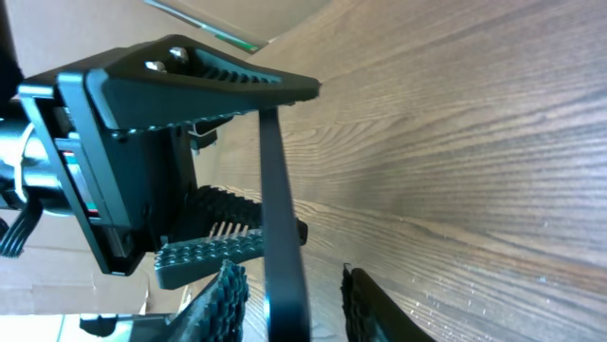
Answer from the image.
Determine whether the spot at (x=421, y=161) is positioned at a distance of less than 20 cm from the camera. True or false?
False.
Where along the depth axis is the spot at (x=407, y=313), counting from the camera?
Approximately 31.7 cm.
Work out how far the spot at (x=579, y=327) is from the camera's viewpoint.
Approximately 21.1 cm.
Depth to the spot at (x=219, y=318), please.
Approximately 6.4 cm.
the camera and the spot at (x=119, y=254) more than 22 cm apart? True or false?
False.
